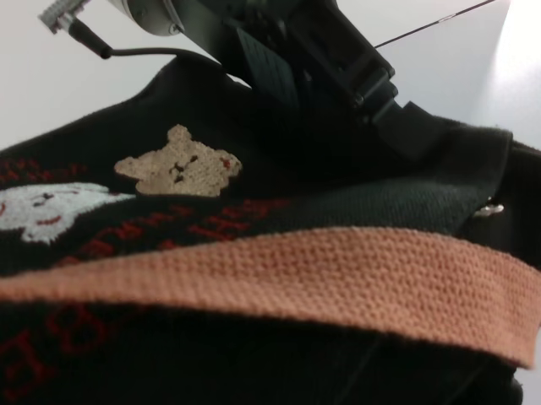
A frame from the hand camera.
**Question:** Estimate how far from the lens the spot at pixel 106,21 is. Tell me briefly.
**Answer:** Somewhere near 680 millimeters.

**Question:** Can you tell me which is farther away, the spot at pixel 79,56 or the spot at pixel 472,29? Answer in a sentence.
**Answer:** I'd go with the spot at pixel 472,29.

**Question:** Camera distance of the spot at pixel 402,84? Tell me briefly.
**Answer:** Maybe 764 millimeters.

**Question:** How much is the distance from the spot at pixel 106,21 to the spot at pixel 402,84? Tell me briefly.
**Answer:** Roughly 424 millimeters in a straight line.

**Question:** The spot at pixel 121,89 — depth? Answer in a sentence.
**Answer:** It's about 714 millimeters away.

